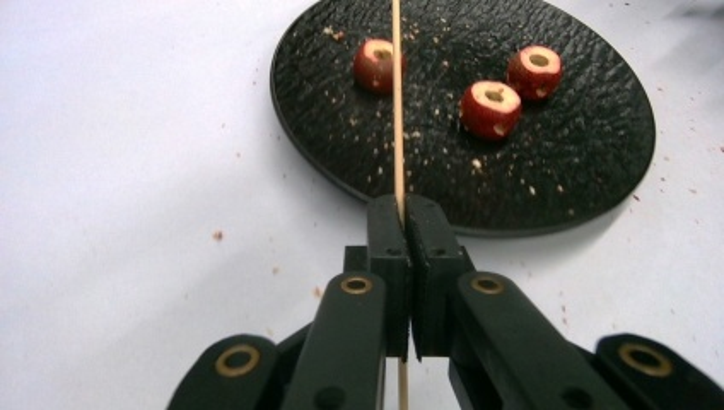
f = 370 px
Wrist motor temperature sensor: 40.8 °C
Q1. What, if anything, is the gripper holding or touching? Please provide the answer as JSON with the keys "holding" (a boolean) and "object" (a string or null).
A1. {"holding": true, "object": "thin wooden stick"}

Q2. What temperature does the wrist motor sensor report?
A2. The wrist motor sensor reports a temperature of 40.8 °C.

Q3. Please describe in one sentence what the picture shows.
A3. A black robotic gripper holds a thin wooden stick above a white surface, with a round black plate beyond it bearing three red-skinned pieces that have holes in their pale tops, along with scattered crumbs.

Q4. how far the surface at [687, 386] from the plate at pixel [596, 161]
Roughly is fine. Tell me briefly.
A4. Roughly 16 cm.

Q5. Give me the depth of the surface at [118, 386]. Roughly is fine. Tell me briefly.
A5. 13 cm or so.

